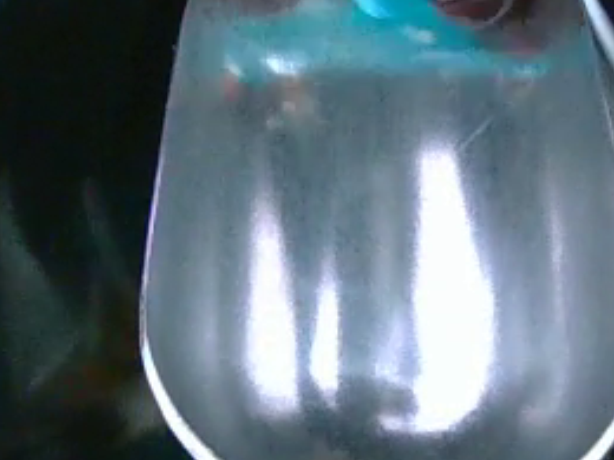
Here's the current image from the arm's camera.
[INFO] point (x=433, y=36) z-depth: 127 mm
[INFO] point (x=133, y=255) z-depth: 154 mm
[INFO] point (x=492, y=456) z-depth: 95 mm
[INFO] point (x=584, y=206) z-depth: 112 mm
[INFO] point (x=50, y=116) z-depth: 131 mm
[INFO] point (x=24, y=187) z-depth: 126 mm
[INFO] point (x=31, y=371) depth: 127 mm
